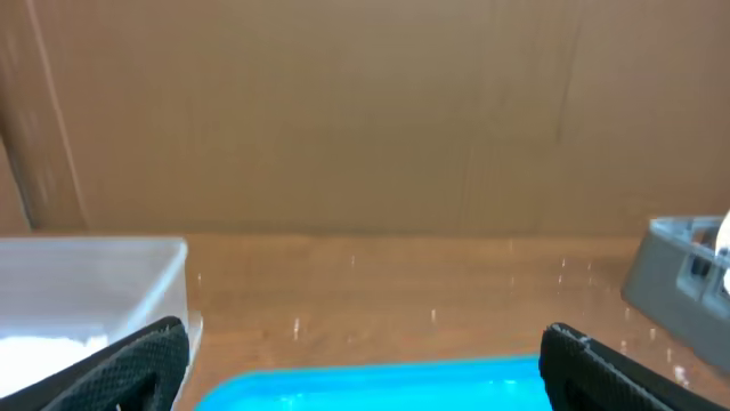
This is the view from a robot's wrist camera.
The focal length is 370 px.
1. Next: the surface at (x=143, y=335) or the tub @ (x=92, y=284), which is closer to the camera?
the surface at (x=143, y=335)
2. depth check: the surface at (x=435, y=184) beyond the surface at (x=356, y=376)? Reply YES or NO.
YES
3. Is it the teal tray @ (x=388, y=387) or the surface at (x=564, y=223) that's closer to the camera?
the teal tray @ (x=388, y=387)
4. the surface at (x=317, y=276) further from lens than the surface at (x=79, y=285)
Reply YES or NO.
YES
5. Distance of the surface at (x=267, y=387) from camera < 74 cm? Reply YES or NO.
YES
